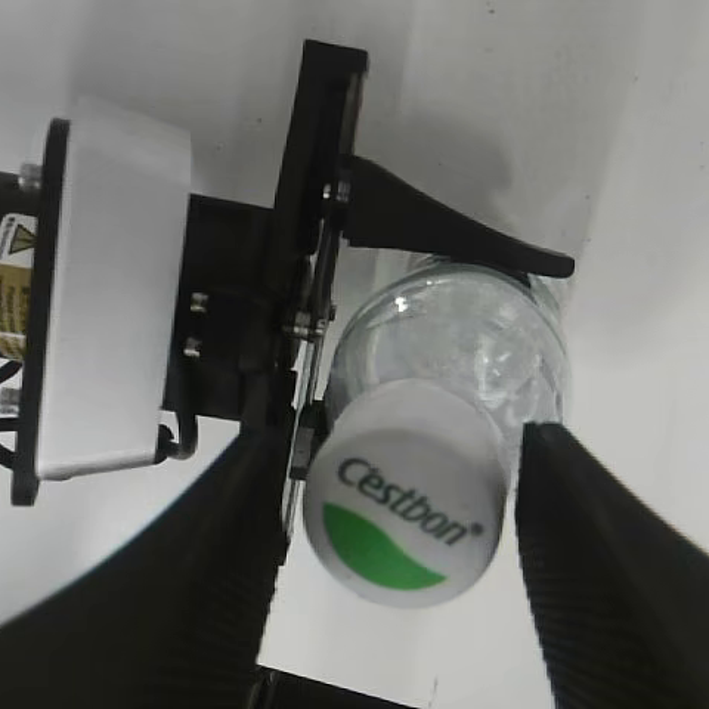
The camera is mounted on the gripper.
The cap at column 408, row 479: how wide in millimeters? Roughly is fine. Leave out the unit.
30

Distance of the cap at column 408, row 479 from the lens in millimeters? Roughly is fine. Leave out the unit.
108

